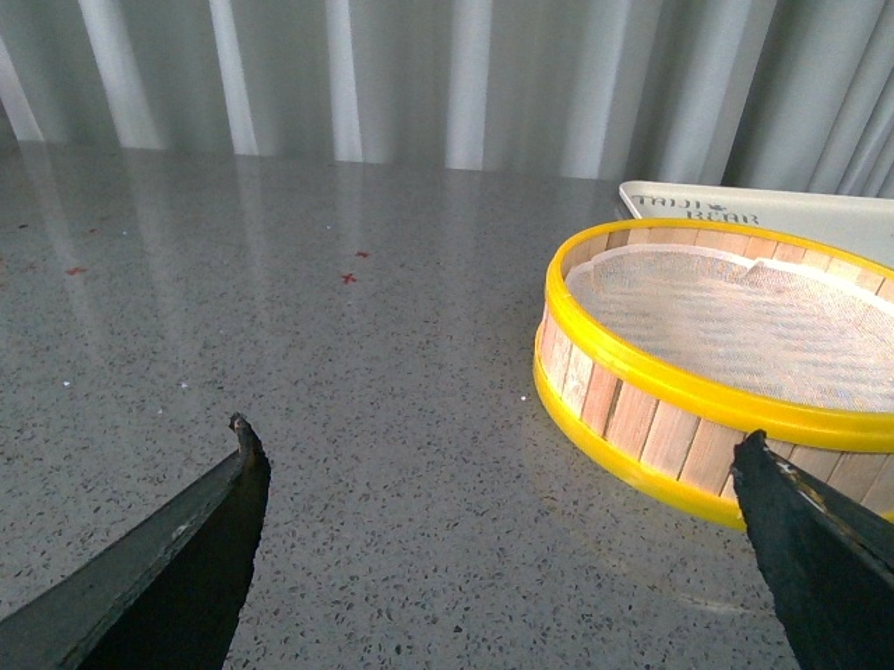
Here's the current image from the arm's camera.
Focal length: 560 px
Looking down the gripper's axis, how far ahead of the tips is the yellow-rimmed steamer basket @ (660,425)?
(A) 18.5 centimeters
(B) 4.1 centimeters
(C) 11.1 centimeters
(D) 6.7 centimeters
(C) 11.1 centimeters
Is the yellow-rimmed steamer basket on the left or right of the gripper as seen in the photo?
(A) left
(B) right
(B) right
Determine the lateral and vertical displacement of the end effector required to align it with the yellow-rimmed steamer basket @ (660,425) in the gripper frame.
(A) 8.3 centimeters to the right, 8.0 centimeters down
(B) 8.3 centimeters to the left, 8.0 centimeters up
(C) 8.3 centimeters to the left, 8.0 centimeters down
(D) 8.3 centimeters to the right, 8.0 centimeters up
(A) 8.3 centimeters to the right, 8.0 centimeters down
